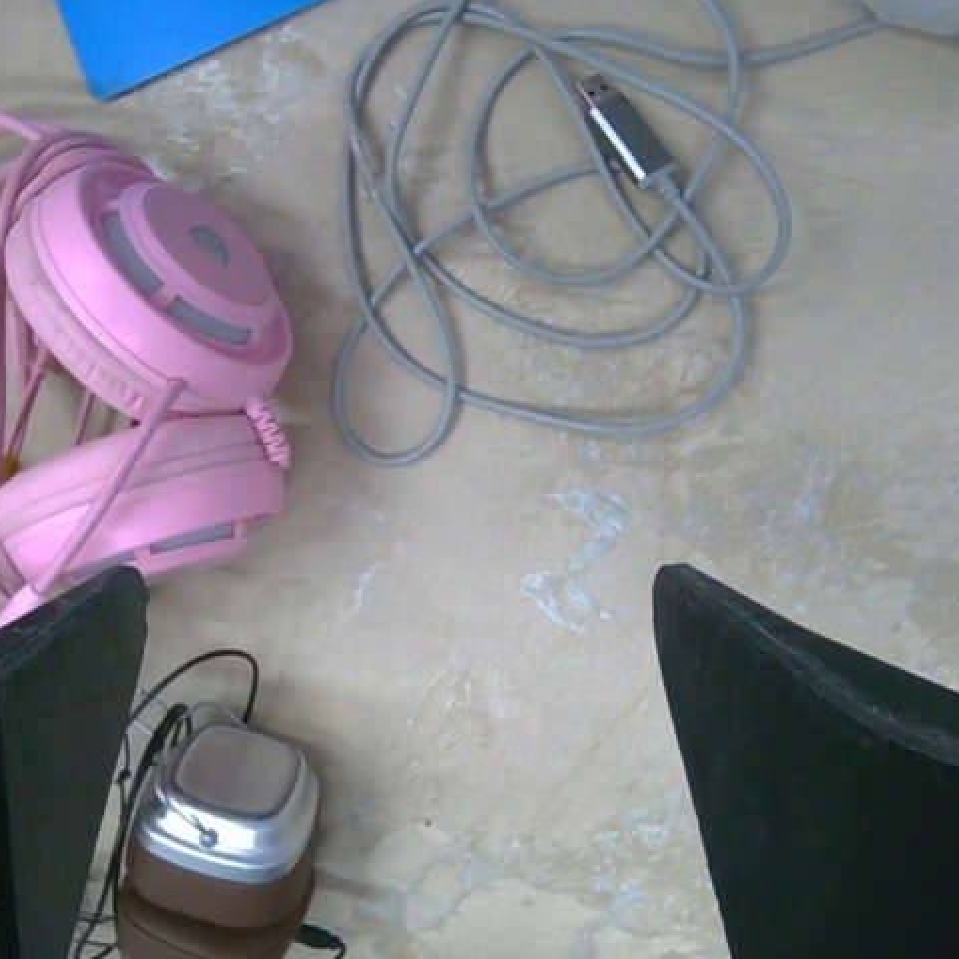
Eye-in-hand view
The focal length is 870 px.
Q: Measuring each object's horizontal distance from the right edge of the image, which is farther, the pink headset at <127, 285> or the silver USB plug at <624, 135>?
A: the pink headset
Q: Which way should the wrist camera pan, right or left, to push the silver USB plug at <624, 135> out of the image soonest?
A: left
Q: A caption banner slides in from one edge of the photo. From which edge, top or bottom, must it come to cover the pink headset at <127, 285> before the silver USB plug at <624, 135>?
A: bottom
